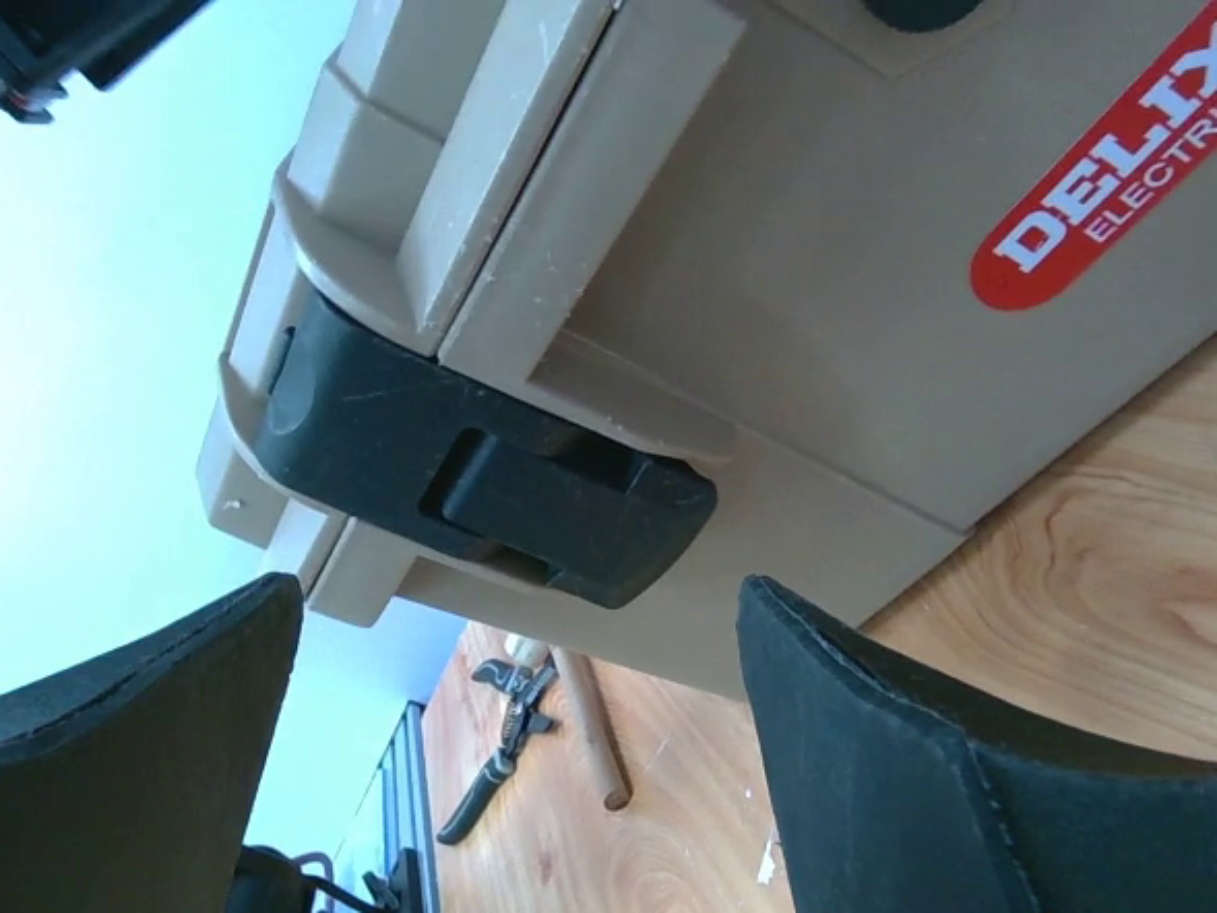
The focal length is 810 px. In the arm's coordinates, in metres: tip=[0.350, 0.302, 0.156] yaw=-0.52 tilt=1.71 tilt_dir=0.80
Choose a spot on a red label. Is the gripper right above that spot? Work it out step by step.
Red label: pixel (1156, 135)
Going straight down, the gripper lands at: (1053, 831)
Gap right in the image ≈ 0.127 m
Gap up in the image ≈ 0.067 m
Image right, in the arm's axes = (cos(yaw), sin(yaw)) = (cos(-0.52), sin(-0.52)) = (0.868, -0.497)
Image up, in the arm's axes = (-sin(yaw), cos(yaw)) = (0.497, 0.868)
Move = gap right × image right + gap up × image up = 0.127 × (0.868, -0.497) + 0.067 × (0.497, 0.868) = (0.144, -0.005) m
Target = tip + move = (0.350, 0.302) + (0.144, -0.005) = (0.494, 0.297) m
Length of the move = √(0.144² + (-0.005)²) = 0.144 m
Lined up (within 0.02 m)? 0.144 ≥ 0.02, so no
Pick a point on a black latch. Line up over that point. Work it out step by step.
Black latch: pixel (383, 434)
Going straight down, the gripper lands at: (1053, 831)
Gap right in the image ≈ -0.006 m
Gap up in the image ≈ 0.043 m
Image right, in the arm's axes = (cos(yaw), sin(yaw)) = (cos(-0.52), sin(-0.52)) = (0.868, -0.497)
Image up, in the arm's axes = (-sin(yaw), cos(yaw)) = (0.497, 0.868)
Move = gap right × image right + gap up × image up = -0.006 × (0.868, -0.497) + 0.043 × (0.497, 0.868) = (0.016, 0.040) m
Target = tip + move = (0.350, 0.302) + (0.016, 0.040) = (0.366, 0.342) m
Length of the move = √(0.016² + 0.040²) = 0.043 m
Lined up already (within 0.02 m)? 0.043 ≥ 0.02, so no
